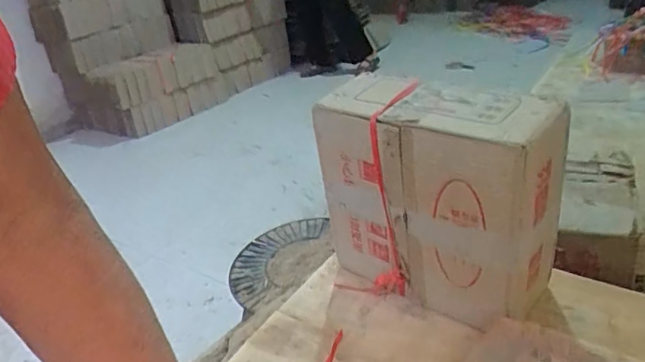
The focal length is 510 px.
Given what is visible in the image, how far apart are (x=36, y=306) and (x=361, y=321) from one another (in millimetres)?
469

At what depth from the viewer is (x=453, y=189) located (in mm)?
560

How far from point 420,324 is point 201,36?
86.96 inches

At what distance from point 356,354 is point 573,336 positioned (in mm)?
260

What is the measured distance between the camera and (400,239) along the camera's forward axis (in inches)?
25.68

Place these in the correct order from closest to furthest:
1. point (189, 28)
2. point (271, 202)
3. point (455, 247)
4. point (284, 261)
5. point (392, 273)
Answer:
point (455, 247), point (392, 273), point (284, 261), point (271, 202), point (189, 28)

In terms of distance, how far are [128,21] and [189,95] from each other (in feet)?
1.534

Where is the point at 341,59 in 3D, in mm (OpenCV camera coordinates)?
(96, -627, 2652)

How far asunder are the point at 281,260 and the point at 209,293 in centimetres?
57.5

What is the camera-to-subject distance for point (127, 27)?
2.526 m

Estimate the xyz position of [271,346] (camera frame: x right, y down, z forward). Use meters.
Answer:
(-0.067, 0.216, 0.671)

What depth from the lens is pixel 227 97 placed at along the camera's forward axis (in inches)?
100.03

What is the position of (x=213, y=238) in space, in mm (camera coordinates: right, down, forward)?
(-326, 172, 1534)

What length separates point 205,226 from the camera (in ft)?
5.289

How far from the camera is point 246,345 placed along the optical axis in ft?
2.269

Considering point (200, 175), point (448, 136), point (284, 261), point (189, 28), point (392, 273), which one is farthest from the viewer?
point (189, 28)

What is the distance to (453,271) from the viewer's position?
2.016 ft

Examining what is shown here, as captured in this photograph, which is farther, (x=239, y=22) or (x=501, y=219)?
(x=239, y=22)

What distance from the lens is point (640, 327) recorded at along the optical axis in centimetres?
61.9

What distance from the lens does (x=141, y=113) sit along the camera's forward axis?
2.526 meters

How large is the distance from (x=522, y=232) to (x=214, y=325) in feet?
3.138

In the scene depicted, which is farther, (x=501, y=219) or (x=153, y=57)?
(x=153, y=57)

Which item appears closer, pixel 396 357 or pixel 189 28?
pixel 396 357
